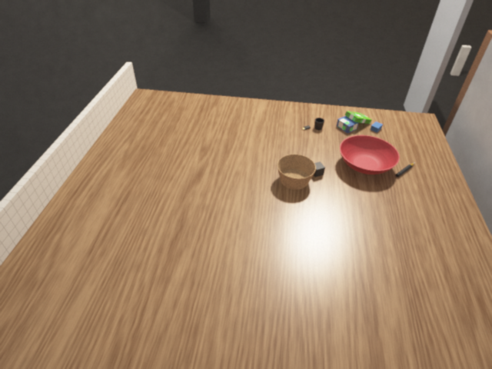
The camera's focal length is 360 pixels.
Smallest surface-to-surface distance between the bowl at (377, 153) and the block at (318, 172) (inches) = 2.4 inches
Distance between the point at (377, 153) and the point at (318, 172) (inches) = 8.8 inches
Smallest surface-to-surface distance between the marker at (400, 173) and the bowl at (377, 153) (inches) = 1.0 inches
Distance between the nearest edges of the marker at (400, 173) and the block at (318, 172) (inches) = 8.4 inches
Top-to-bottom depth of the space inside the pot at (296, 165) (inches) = 1.8 inches
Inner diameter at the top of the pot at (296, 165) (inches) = 4.2 inches
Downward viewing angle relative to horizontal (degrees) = 42 deg
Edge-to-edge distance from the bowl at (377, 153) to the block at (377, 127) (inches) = 4.4 inches
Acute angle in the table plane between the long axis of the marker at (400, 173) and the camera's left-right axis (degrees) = 40 deg
